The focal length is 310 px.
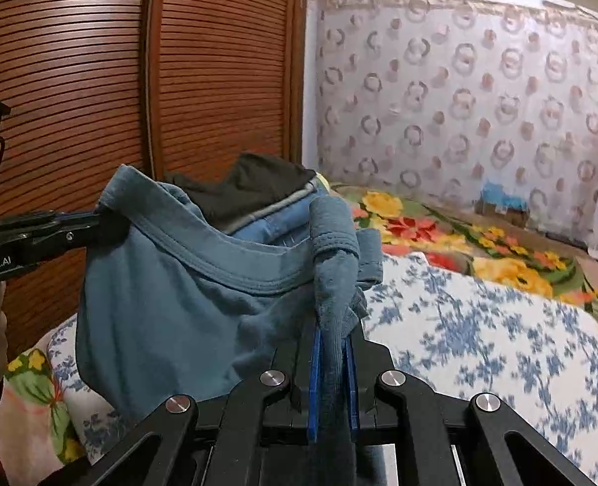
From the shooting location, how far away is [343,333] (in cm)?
10.4

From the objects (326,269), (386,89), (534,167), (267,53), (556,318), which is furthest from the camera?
(386,89)

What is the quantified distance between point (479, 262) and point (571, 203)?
1219mm

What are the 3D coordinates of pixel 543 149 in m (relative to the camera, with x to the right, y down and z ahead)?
(1.512, -0.591, 1.422)

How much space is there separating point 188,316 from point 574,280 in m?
1.248

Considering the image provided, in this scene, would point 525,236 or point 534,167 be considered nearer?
point 525,236

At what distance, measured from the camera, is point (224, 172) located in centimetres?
113.4

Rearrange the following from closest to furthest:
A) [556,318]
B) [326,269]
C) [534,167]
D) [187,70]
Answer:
[326,269]
[556,318]
[187,70]
[534,167]

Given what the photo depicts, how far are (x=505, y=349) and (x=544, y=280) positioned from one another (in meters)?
0.806

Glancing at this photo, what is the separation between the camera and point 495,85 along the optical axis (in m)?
1.460

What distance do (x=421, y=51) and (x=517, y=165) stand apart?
97.8cm

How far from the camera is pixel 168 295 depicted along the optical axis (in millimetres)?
156

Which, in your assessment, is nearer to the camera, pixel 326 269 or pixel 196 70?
pixel 326 269

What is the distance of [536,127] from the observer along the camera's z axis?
1.399 meters

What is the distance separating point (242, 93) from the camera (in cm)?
109.0

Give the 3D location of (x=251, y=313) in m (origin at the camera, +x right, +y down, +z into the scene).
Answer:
(-0.024, 0.034, 0.148)

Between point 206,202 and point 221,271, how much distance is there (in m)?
0.227

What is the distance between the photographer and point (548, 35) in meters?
1.092

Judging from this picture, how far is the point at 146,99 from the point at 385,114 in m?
1.651

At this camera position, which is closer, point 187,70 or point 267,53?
point 187,70

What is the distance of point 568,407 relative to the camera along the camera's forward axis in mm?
193

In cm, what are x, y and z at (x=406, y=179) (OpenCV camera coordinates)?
(74.9, -45.1, 205.2)

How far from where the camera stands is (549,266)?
2.924 ft
